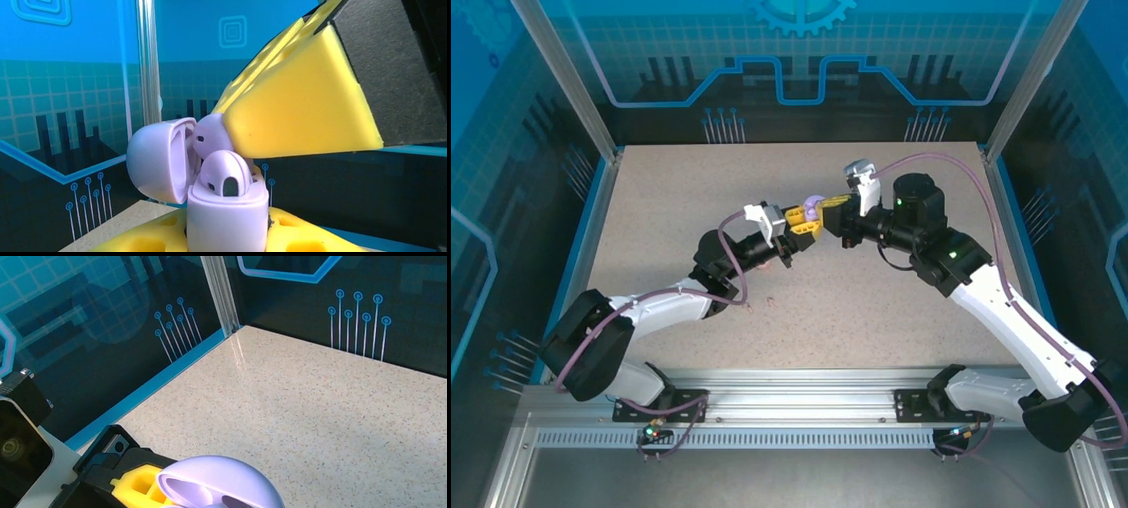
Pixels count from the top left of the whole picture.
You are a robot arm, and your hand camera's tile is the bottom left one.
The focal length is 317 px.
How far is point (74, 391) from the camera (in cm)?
73.5
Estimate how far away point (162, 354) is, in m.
0.84
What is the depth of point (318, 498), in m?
0.46
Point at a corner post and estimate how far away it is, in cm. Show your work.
Pixel: (215, 273)
Edge pixels: (207, 279), (227, 274)
Apparent size = sqrt((227 - 207)^2 + (279 - 274)^2) = 21 px
True size ≈ 5.5 cm
Distance from the camera = focal length * true size / apparent size = 317 * 5.5 / 21 = 83.0 cm
